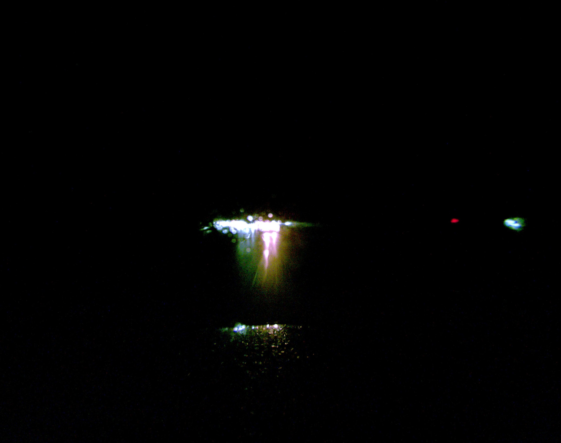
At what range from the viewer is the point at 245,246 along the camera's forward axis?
46.3 ft

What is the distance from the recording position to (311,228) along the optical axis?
33.4 meters

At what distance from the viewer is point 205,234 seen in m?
21.6

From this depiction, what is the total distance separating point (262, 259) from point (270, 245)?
16.6ft

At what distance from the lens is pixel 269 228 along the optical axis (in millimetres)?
31200

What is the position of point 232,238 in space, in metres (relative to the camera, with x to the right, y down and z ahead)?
(-5.05, 1.58, 20.44)

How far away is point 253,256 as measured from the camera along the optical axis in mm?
9832

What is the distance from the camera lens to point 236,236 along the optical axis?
78.8 ft

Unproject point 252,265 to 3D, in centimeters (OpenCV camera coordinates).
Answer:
(-116, 165, 788)

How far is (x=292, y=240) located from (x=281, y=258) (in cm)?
700

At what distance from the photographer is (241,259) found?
929 cm

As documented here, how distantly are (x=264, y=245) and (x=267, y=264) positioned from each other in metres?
6.29

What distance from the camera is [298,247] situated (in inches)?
476

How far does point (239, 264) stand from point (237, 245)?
7.16m

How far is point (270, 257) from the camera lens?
30.8 ft

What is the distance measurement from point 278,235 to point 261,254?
12.4 meters

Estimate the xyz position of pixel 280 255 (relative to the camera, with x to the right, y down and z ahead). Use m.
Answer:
(-0.05, 1.57, 9.67)
